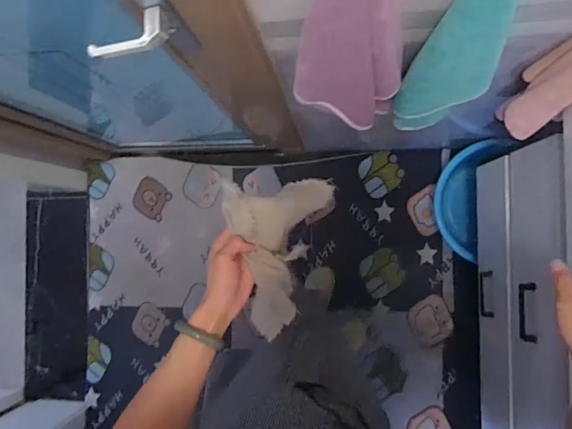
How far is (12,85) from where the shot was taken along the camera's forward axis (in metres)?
1.184

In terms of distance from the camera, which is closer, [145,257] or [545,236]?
[545,236]

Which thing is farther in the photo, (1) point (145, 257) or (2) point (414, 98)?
(1) point (145, 257)

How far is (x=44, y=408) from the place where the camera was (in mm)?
1612

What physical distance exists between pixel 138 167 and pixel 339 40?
1.197 m

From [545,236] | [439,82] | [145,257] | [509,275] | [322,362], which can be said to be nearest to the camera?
[439,82]

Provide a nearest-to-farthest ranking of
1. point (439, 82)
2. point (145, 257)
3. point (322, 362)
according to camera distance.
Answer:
1. point (439, 82)
2. point (322, 362)
3. point (145, 257)

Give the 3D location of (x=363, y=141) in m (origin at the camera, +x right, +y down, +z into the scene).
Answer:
(0.260, -0.242, 1.390)

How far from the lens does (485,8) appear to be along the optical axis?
415mm

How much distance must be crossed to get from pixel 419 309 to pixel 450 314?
0.340ft

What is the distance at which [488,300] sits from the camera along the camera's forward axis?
3.344 feet

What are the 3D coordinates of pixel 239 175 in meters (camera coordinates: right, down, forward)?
(-0.165, -0.141, 1.490)

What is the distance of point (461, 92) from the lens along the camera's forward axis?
0.575 m

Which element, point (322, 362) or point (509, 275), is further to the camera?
point (322, 362)

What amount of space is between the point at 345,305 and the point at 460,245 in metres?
0.420

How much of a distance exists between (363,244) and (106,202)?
95.0 centimetres

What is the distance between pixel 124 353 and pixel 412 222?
1.158 metres

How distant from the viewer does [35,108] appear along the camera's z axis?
4.195ft

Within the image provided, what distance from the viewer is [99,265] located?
1551mm

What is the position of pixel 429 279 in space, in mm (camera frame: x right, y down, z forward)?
(482, 217, 1402)

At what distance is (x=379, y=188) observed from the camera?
1413mm

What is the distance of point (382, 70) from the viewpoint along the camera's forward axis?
1.808 feet

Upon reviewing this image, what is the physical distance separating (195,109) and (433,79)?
115.6 centimetres
